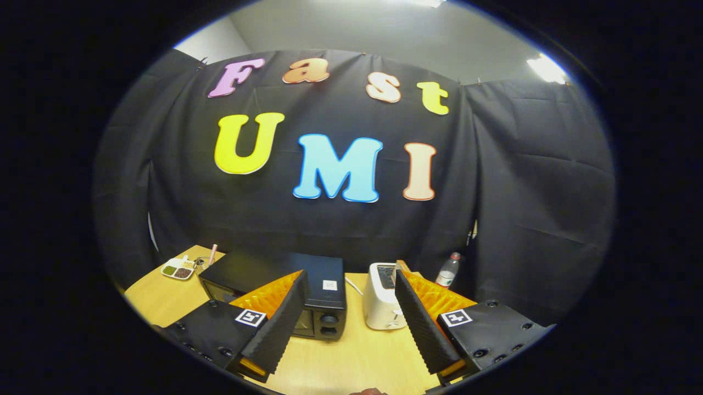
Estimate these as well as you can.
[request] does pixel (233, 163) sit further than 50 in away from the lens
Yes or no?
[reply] no
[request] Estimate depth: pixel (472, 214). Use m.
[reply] approximately 0.821 m
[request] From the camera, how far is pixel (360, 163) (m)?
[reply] approximately 0.752 m
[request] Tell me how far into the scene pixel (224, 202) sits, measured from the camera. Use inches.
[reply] approximately 25.1 in
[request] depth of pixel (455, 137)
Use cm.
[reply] approximately 82.6 cm
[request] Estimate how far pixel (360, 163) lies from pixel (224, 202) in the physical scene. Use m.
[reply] approximately 0.658 m
